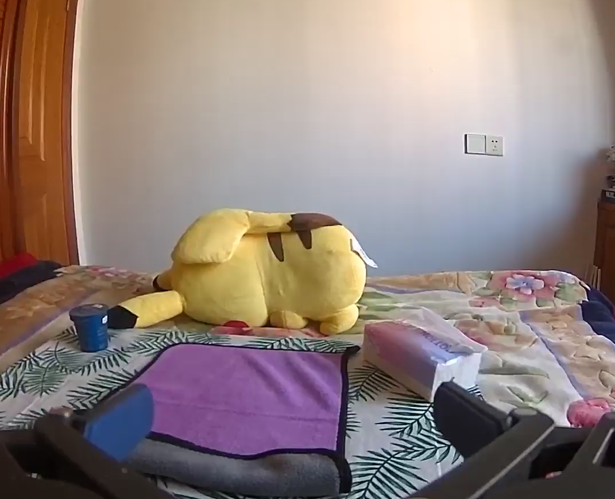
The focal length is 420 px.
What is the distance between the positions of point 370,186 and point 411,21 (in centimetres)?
74.5

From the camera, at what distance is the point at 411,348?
50.6 cm

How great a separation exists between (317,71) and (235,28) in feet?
1.375

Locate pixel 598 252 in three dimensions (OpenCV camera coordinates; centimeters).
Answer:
(129.4, -1.5, 157.3)

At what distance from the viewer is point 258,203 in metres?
1.803

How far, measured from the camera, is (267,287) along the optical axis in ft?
2.550

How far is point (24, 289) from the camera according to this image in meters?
0.820

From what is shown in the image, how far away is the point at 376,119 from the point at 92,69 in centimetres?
138.6

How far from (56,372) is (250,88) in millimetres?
1479

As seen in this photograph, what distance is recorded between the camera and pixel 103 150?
1.846 metres

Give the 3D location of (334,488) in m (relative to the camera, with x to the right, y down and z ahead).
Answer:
(0.023, 0.194, 0.306)

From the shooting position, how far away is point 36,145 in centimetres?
157.5

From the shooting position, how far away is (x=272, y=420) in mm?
434

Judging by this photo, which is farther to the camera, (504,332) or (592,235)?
(592,235)

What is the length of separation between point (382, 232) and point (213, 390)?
4.430 feet

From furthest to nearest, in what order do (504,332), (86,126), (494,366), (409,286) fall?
1. (86,126)
2. (409,286)
3. (504,332)
4. (494,366)

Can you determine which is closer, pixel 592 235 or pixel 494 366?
pixel 494 366

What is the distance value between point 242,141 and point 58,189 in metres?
0.905

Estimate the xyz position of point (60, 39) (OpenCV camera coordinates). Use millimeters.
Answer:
(-1180, -1054, 1635)

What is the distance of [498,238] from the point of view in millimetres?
1681

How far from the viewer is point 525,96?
155.9 cm

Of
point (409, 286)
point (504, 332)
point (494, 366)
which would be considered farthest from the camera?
point (409, 286)
